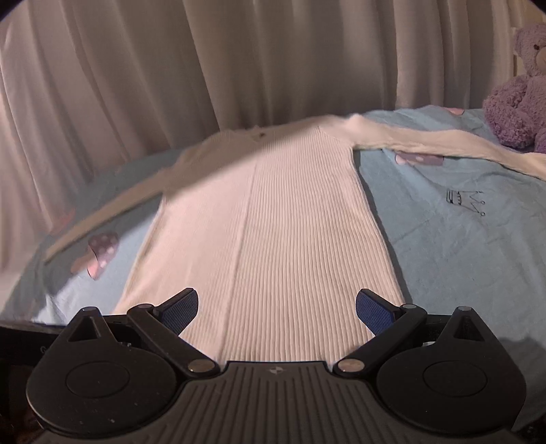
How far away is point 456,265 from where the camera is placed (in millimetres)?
218

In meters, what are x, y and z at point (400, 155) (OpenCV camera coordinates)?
(0.205, -0.127, 0.374)

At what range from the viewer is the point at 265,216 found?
34.4 centimetres

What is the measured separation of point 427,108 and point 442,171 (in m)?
0.25

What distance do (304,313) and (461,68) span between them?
74.5cm

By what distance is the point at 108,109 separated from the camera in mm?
598

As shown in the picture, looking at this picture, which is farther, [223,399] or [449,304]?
[449,304]

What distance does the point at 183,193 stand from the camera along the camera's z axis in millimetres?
455

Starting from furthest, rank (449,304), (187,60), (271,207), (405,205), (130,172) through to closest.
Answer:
(130,172), (187,60), (271,207), (405,205), (449,304)

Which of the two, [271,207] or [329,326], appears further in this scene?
[271,207]

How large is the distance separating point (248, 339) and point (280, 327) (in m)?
0.03

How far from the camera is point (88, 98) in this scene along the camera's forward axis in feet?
1.81

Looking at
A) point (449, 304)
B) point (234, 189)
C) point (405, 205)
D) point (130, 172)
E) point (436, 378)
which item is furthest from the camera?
point (130, 172)

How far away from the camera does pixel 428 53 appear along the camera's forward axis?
0.45 meters

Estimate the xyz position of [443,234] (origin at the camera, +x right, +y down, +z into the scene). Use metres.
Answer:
(0.193, 0.003, 0.250)

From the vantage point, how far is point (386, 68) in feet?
1.70

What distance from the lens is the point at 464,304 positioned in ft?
0.61

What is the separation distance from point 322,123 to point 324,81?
16.2cm

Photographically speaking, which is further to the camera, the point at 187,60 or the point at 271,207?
the point at 187,60

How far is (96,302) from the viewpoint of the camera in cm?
31.2

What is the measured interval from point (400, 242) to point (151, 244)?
352mm

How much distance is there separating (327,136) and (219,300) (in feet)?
1.22

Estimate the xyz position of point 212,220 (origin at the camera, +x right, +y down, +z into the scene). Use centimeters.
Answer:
(-9.5, -1.7, 36.9)
